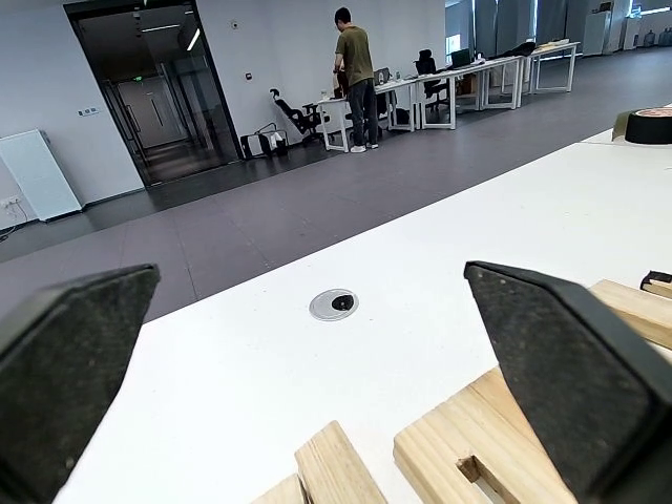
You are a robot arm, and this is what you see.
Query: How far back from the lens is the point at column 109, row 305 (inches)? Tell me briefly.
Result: Somewhere near 3.0 in.
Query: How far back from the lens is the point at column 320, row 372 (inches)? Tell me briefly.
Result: Somewhere near 12.2 in.
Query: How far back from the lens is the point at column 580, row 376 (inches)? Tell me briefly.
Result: Somewhere near 2.2 in.
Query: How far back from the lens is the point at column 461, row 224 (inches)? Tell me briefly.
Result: Somewhere near 20.4 in.
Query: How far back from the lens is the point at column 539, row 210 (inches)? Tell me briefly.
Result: Somewhere near 19.8 in.
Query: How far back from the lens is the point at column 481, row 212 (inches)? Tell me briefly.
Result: Somewhere near 21.2 in.
